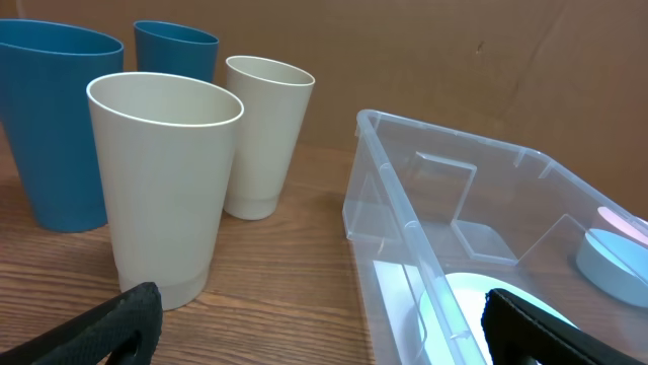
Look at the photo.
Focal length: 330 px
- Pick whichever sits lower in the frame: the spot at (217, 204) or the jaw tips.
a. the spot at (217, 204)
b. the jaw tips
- b
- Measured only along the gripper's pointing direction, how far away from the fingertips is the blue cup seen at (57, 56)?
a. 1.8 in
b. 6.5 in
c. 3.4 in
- b
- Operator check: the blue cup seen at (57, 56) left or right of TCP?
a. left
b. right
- a
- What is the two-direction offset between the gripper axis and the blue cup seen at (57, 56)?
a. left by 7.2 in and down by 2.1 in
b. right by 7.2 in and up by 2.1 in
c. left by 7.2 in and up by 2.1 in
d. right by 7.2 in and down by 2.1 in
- c
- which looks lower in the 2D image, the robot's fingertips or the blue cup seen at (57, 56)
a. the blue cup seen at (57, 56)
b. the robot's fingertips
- b
